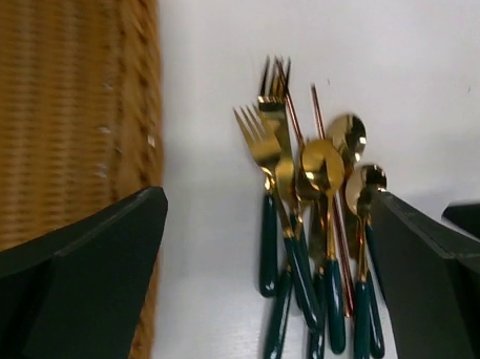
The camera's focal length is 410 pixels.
Measured only along the gripper's pointing direction, how far away from the fingertips is the wicker tray at <54, 56>? Roughly is fine. Reply in plain English.
The wicker tray at <54, 56>: 14 cm.

Measure the sideways offset of the wicker tray at <54, 56> from the jaws. Roughly is fine. Reply in plain English.
15 cm left to line up with the wicker tray at <54, 56>.

How far are the fingers' ends from the fork at <256, 129>? Roughly is fine. Reply in plain English.
Something like 19 cm.

